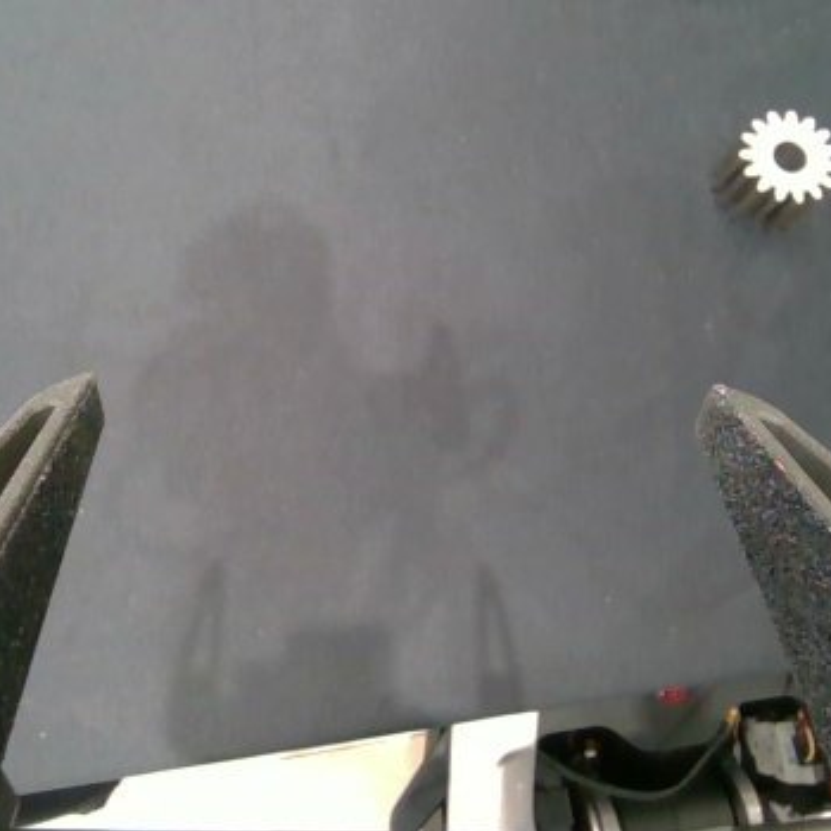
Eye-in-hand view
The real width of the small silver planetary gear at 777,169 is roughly 41 millimetres.
